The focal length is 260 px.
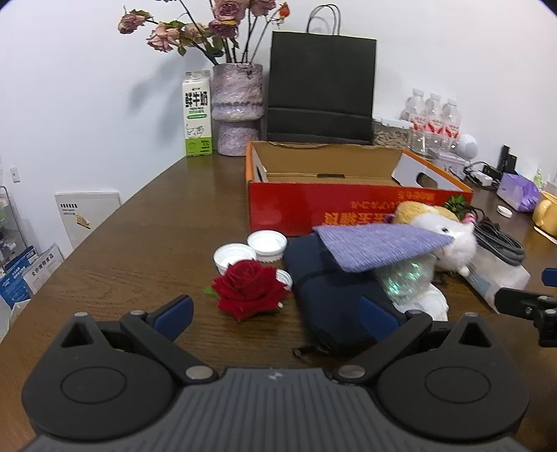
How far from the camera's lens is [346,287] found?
203mm

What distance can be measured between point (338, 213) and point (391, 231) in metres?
0.088

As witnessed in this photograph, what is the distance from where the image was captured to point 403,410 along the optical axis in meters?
0.042

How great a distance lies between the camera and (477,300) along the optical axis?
21.4cm

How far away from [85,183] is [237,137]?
2.348 ft

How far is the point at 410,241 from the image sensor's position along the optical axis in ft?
0.630

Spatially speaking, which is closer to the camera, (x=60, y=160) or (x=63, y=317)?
(x=63, y=317)

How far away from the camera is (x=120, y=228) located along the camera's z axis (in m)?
0.330

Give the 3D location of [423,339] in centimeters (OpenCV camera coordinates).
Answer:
(5.5, 4.0, 8.1)

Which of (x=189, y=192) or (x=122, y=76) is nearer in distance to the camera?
(x=189, y=192)

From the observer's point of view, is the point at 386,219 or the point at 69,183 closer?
the point at 386,219

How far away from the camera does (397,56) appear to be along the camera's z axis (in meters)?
0.546

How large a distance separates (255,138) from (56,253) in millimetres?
1242

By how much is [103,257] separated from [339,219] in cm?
29.5

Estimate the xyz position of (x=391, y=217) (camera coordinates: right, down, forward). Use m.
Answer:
(0.145, -0.019, 0.306)

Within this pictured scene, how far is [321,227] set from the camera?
281 mm

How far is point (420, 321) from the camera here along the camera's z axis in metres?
0.083

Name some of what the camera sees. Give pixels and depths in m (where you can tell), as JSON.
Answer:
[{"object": "purple cloth", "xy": [379, 243], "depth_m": 0.200}, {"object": "open red cardboard box", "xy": [299, 205], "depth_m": 0.292}, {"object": "milk carton", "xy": [197, 113], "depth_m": 0.595}, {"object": "black paper bag", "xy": [320, 87], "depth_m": 0.536}, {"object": "white plush toy", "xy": [456, 242]}, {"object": "navy pouch", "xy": [331, 299], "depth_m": 0.193}]
